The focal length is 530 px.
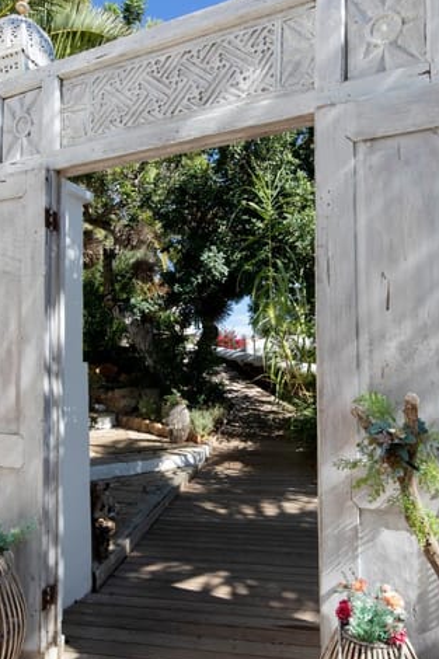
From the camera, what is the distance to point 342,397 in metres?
1.91

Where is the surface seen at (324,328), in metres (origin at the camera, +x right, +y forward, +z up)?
(0.39, 1.96, 0.00)

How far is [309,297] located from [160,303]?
9.40ft

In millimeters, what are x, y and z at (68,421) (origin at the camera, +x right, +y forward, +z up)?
(-878, 3045, -536)

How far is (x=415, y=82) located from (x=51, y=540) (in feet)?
8.01

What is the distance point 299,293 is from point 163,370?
2901 millimetres

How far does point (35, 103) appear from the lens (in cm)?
267

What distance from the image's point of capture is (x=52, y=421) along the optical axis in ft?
8.26

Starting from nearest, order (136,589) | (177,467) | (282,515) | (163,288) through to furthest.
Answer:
(136,589) < (282,515) < (177,467) < (163,288)

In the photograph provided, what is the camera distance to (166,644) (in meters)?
2.59

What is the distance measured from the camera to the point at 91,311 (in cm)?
897

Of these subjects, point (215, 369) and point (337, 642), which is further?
point (215, 369)

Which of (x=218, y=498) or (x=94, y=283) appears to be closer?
(x=218, y=498)

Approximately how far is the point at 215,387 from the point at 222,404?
0.97 ft

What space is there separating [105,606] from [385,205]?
104 inches

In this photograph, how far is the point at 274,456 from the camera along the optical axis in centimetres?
688

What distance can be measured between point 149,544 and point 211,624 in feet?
4.20

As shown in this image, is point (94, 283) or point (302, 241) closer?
point (302, 241)

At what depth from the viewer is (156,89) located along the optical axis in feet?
7.82

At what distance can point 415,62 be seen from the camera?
188 cm

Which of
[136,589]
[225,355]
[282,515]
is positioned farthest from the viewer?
[225,355]

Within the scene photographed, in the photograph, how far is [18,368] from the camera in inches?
100

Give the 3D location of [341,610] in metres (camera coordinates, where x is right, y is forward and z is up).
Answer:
(0.37, 1.57, -0.86)
